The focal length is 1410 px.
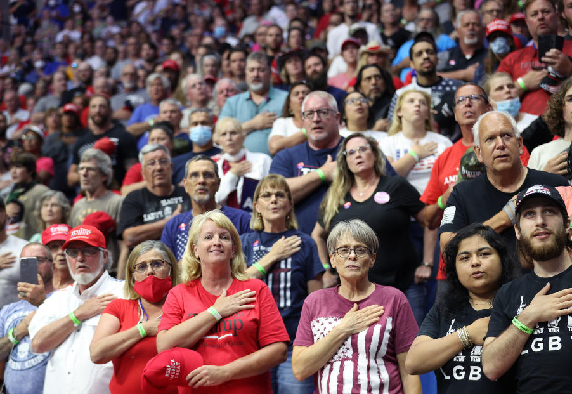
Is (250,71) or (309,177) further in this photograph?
(250,71)

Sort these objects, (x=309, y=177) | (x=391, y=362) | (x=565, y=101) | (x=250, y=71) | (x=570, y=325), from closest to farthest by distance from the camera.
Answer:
(x=570, y=325)
(x=391, y=362)
(x=565, y=101)
(x=309, y=177)
(x=250, y=71)

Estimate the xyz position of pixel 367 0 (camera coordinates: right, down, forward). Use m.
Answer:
(1.21, -2.91, 20.95)

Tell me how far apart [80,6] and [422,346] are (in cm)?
2999

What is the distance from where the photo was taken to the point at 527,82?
40.2 feet

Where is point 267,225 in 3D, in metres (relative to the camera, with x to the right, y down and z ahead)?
(-0.13, 0.20, 9.66)

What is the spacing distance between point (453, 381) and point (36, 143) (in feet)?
40.2

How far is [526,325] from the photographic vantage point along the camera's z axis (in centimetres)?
596

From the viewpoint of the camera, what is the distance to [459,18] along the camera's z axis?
16051mm

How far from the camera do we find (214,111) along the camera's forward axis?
16.9m

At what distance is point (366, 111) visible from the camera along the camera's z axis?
1257 cm

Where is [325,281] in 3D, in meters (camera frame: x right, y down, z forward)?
(0.28, 0.59, 9.92)

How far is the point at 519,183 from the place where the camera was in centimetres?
790

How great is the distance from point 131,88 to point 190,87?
14.2ft

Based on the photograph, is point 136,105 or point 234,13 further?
point 234,13

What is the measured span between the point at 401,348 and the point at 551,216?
1.24m

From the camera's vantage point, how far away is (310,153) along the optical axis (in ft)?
38.0

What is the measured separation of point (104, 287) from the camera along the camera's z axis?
9.58 meters

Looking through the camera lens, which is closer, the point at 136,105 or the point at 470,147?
the point at 470,147

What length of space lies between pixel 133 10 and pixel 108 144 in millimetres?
19538

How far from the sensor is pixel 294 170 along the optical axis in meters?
11.5

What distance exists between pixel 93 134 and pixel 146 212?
15.9ft

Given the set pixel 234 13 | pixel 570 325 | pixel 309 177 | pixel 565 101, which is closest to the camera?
pixel 570 325
